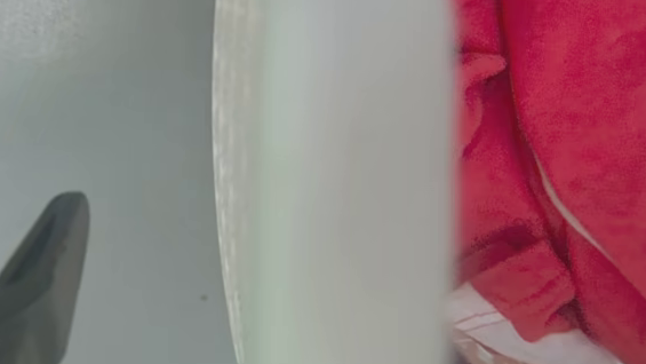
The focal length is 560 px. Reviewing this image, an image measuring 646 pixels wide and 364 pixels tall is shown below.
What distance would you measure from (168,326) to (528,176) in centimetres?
14.5

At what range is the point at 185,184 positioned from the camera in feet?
0.67

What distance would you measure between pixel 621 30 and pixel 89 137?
17.1 centimetres

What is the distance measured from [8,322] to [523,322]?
0.19m

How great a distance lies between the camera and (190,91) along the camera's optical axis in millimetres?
195

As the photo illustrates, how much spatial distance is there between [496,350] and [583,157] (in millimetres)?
85

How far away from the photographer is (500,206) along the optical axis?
207 mm

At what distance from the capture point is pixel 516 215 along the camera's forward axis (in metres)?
0.21

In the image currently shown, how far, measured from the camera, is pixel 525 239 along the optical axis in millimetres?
212

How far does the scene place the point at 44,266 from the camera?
8.0 centimetres

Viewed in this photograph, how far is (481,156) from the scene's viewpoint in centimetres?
20.1

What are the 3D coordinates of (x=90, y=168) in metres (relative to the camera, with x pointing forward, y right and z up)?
(0.195, -0.085, 0.005)

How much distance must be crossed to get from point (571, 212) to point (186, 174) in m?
0.13

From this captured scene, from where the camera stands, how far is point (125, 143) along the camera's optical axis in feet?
0.64

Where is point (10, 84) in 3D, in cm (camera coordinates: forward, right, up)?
(18.0, -10.8, 3.4)

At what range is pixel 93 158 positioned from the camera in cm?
19.4

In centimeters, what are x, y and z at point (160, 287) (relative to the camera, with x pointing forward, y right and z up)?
(21.6, -6.4, -4.2)

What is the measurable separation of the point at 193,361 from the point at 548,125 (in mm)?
160
